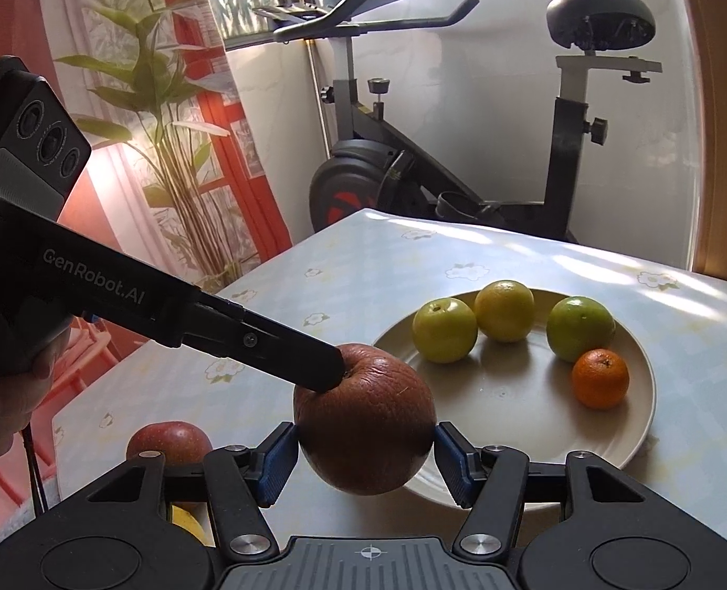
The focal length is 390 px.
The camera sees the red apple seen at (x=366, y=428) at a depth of 12 centimetres.
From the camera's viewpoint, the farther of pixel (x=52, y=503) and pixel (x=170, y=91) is pixel (x=170, y=91).
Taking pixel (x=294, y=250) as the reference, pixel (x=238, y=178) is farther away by 26 centimetres.
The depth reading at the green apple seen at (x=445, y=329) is 27 centimetres.
